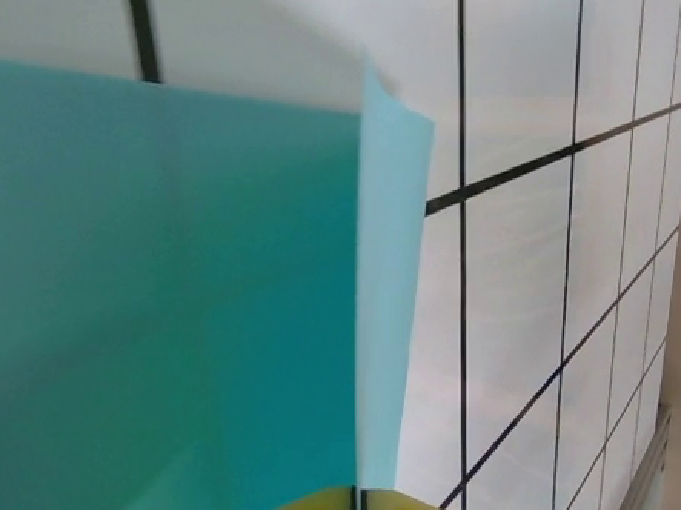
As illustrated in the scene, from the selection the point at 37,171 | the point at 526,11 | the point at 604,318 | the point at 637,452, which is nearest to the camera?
the point at 37,171

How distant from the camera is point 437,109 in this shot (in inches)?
6.29

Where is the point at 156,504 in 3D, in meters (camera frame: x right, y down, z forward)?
(-0.031, 0.042, 0.100)

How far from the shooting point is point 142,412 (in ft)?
0.316

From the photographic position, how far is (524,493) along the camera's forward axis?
26.2 cm

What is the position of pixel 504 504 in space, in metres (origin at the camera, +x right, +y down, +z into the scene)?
(0.068, 0.103, 0.241)

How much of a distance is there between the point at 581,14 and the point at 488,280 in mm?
118

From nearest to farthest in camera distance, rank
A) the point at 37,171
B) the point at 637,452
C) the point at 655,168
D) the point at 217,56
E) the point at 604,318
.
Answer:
the point at 37,171
the point at 217,56
the point at 604,318
the point at 655,168
the point at 637,452

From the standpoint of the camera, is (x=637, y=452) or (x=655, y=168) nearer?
(x=655, y=168)

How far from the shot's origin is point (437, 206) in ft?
0.545

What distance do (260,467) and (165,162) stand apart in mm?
63

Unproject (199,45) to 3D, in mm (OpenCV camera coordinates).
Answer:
(-22, -33, 98)

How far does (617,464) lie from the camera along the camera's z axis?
42.8cm

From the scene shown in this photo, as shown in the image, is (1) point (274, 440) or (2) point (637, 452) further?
(2) point (637, 452)

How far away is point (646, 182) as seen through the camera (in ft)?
1.222

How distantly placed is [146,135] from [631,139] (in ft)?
0.997

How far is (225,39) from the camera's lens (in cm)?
10.3

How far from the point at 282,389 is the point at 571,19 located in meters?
0.186

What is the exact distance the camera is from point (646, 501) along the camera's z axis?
0.545 meters

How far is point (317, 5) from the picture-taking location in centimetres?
11.9

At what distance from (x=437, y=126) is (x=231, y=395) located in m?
0.090

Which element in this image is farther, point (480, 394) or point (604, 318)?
point (604, 318)
